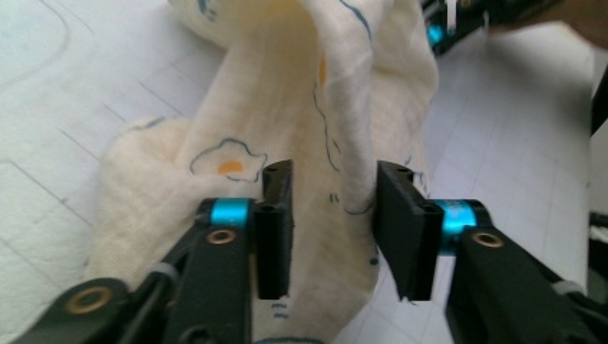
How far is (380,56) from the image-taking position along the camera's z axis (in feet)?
0.427

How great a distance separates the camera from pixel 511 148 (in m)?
0.202

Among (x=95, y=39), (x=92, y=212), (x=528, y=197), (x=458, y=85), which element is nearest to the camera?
(x=92, y=212)

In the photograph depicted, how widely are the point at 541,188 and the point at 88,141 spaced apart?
245 mm

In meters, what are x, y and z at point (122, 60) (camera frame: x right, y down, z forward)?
(-0.088, -0.054, 0.150)

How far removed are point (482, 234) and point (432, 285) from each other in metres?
0.017

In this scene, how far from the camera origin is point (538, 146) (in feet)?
0.691

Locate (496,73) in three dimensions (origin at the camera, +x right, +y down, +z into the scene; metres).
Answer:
(0.150, -0.077, 0.240)

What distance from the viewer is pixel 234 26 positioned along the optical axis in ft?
0.482

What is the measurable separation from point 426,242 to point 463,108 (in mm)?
169

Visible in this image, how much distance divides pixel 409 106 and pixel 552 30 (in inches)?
11.24

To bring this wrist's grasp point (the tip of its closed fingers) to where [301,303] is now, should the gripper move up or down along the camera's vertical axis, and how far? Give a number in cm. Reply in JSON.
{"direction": "down", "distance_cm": 3.5}

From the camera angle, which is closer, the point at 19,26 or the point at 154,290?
the point at 154,290

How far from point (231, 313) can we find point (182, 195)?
0.199ft

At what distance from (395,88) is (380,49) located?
1.7 centimetres

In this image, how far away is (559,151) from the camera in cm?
21.5

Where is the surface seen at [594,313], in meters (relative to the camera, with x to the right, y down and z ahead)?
(0.051, 0.025, 0.055)

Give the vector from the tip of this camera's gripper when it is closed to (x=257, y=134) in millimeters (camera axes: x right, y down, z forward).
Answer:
(-30, -24, 20)

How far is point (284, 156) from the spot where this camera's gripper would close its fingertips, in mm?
28

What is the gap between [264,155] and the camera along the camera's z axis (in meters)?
0.131

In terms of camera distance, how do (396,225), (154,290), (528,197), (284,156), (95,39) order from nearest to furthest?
(154,290) < (396,225) < (284,156) < (95,39) < (528,197)

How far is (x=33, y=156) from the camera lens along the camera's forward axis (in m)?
0.118

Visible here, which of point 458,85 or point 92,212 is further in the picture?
point 458,85

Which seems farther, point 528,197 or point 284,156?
point 528,197

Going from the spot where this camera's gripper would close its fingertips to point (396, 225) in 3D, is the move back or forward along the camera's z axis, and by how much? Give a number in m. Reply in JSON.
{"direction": "back", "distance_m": 0.031}

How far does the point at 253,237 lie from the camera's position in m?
0.076

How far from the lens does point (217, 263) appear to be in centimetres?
6.1
